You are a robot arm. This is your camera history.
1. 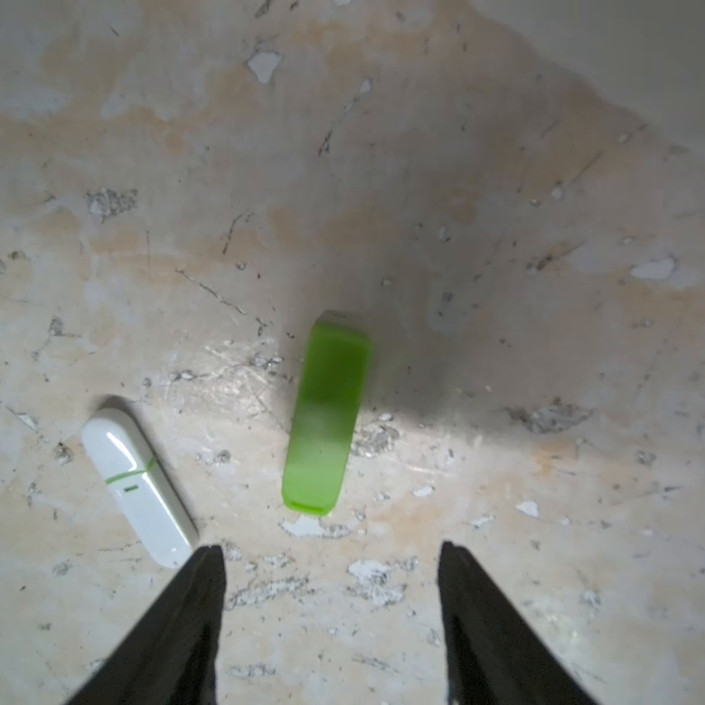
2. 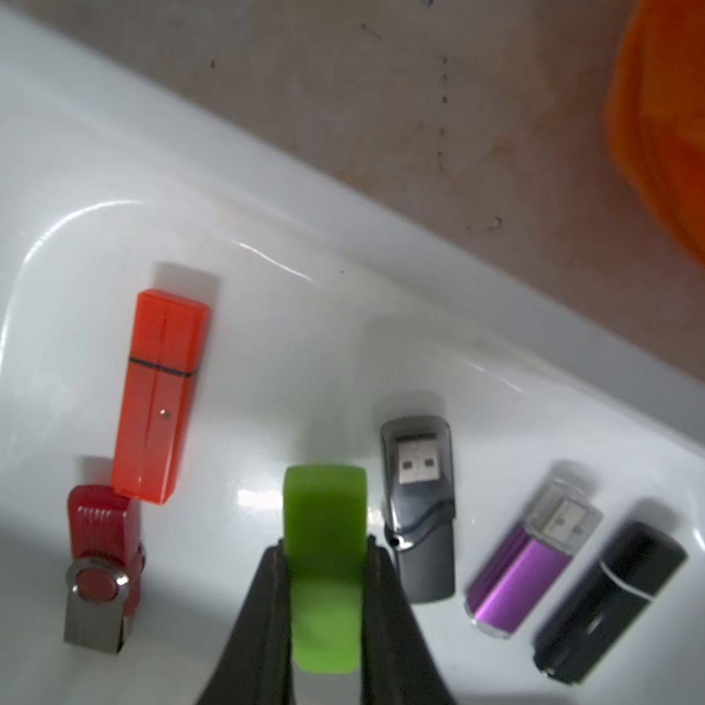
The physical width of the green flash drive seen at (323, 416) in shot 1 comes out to 18 millimeters.
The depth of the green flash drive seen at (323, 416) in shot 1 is 112 millimeters.
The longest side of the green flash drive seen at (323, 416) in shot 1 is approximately 56 millimeters.
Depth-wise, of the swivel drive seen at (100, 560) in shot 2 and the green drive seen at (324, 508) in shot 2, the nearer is the green drive.
